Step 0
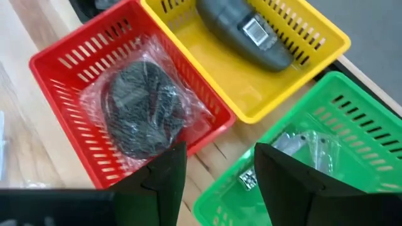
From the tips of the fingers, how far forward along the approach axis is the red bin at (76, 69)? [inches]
roughly 4.3 inches
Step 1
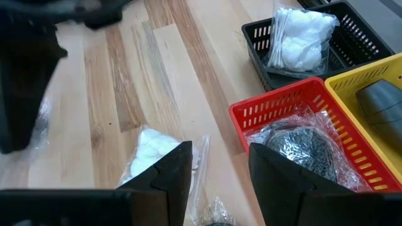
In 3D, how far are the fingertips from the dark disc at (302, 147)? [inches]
roughly 5.9 inches
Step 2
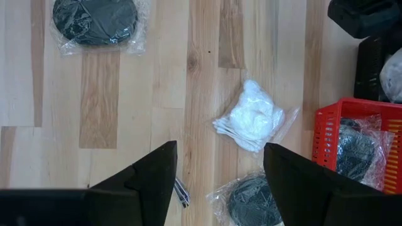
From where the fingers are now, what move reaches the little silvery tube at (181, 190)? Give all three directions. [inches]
left by 1.5 inches, down by 5.2 inches, forward by 4.6 inches
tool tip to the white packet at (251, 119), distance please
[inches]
roughly 6.5 inches
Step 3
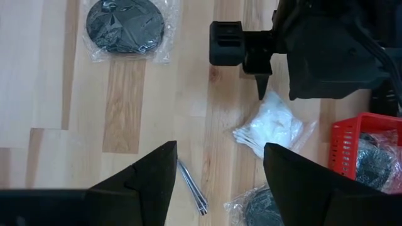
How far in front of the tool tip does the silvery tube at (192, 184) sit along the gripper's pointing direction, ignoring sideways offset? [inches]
roughly 5.0 inches
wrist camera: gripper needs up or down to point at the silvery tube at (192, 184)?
down
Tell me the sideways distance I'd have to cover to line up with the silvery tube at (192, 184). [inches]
left by 1.0 inches
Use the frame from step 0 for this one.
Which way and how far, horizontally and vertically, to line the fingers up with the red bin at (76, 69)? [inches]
left by 5.4 inches, up by 1.0 inches
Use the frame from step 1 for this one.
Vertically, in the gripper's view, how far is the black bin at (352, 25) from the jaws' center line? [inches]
up by 2.8 inches
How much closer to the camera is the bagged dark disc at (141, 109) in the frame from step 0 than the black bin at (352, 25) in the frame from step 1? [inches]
3.7 inches
